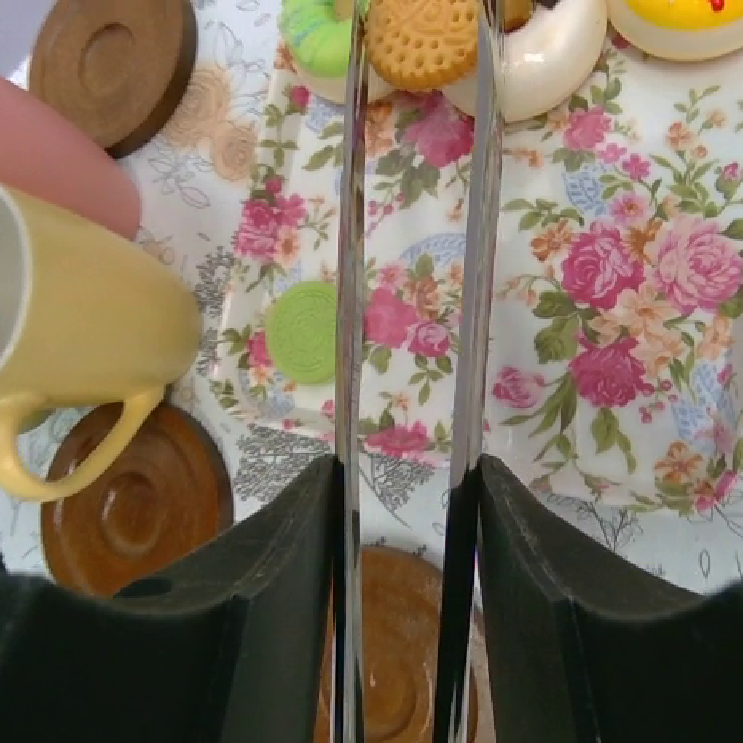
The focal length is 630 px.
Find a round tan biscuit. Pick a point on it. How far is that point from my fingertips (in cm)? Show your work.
Where the fingertips would meet: pixel (407, 470), depth ≈ 14.9 cm
Round tan biscuit: pixel (421, 40), depth ≈ 20.0 cm
Ahead = object depth − fingertip depth = 20.0 − 14.9 = 5.1 cm
Right of the fingertips ≈ 0.4 cm
Down from the fingertips ≈ -13.1 cm
Distance = √(ahead² + right² + down²) = √(5.1² + 0.4² + (-13.1)²) = 14.1 cm
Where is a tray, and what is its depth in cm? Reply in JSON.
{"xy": [644, 192], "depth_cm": 23.0}
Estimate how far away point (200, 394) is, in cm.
29.8
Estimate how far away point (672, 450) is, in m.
0.219
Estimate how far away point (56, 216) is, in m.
0.224
